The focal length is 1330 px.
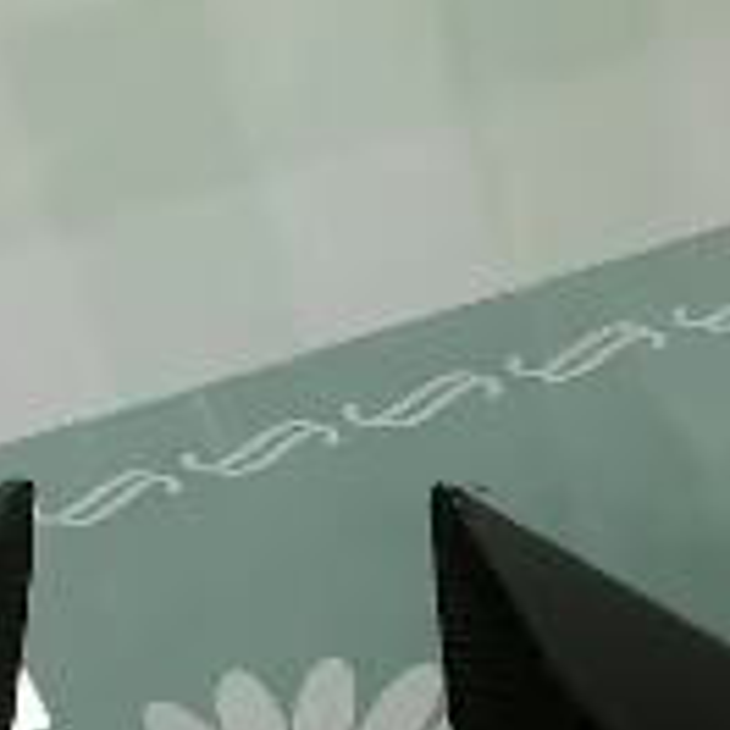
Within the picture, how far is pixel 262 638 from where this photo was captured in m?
0.29

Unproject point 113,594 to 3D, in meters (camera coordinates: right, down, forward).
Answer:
(-0.054, 0.050, 0.285)

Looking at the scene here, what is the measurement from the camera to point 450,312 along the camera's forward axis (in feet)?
0.88

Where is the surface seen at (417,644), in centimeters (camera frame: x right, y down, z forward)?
(1.2, 6.3, 30.2)

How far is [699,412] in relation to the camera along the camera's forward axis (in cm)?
28.5

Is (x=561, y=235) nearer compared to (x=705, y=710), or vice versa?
(x=705, y=710)

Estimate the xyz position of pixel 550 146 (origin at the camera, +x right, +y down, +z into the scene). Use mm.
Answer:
(35, -42, 255)

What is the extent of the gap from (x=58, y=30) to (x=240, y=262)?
0.06 m

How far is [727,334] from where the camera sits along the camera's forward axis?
27.8cm

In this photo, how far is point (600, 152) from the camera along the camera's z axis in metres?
0.26

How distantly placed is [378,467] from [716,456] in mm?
72

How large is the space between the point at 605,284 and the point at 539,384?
0.03 meters

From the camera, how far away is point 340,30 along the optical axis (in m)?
0.24

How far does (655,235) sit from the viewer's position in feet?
0.88

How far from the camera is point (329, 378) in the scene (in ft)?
0.89

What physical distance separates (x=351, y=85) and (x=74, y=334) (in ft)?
0.24

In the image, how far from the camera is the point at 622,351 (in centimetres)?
27.7

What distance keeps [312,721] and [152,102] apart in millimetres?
149

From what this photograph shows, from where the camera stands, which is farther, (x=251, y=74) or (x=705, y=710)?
(x=251, y=74)

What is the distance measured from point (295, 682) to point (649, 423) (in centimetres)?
9.7
